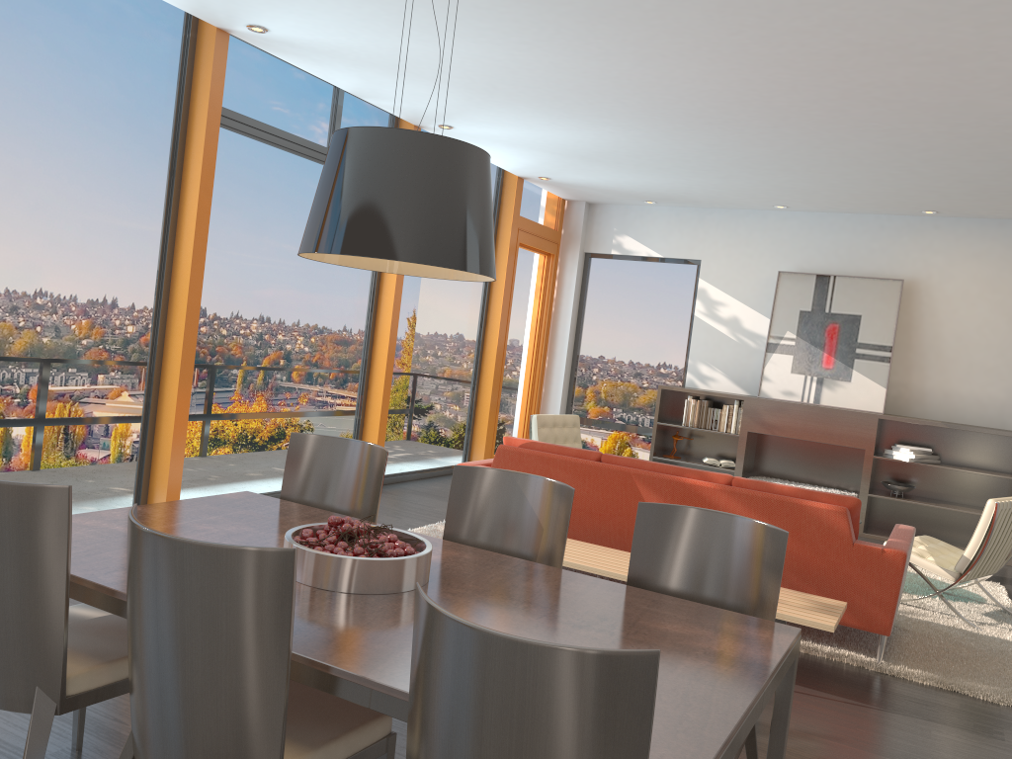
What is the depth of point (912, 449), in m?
8.23
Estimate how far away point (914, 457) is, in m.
8.22
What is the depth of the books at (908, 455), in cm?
824.0
